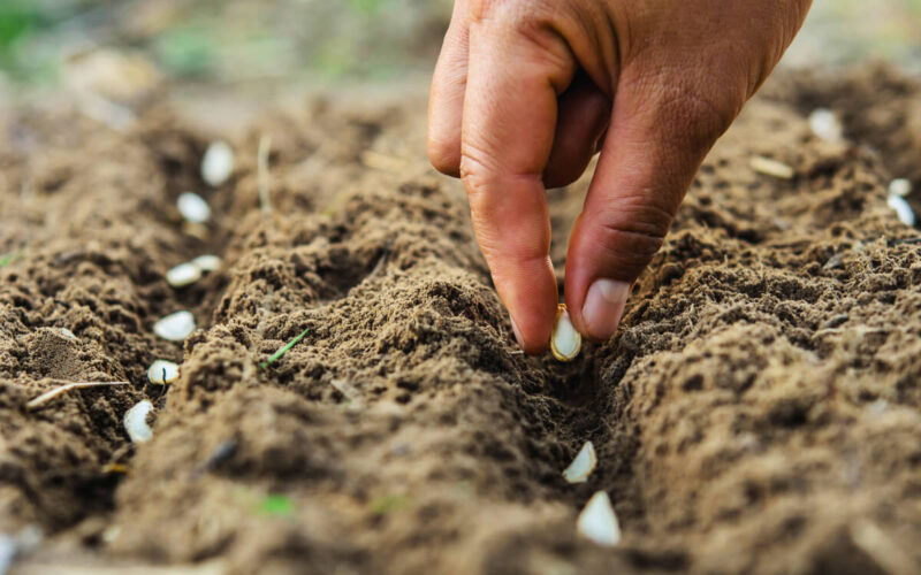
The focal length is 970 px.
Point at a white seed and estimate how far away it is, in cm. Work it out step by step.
Position in the image: (564, 337)
Edges: (561, 304), (568, 360)
Apparent size = √((568 − 561)² + (360 − 304)²) = 56 px
Real size ≈ 1.4 cm
Depth = focal length × real size ÷ apparent size = 970 × 1.4 ÷ 56 = 24.2 cm
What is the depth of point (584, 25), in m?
0.217
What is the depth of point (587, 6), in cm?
21.6
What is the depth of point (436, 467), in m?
0.182
